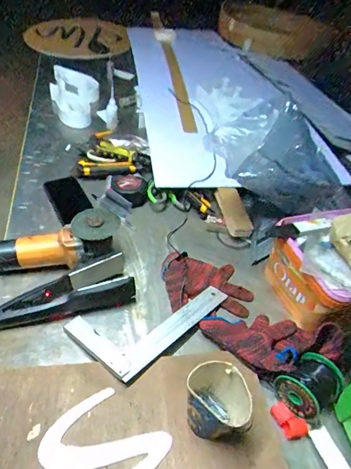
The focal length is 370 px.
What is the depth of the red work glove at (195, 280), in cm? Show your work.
Edge pixels: (165, 285), (253, 294)
Actual size across the view ~ 16.5 cm
Apparent size = sqrt((253 - 165)**2 + (294 - 285)**2) = 88 px
Distance = focal length * actual size / apparent size = 370 * 16.5 / 88 = 69.4 cm
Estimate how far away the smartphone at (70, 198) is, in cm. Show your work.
Edge pixels: (47, 181), (69, 224)
Actual size across the view ~ 10.9 cm
Apparent size = sqrt((69 - 47)**2 + (224 - 181)**2) = 48 px
Distance = focal length * actual size / apparent size = 370 * 10.9 / 48 = 84.0 cm
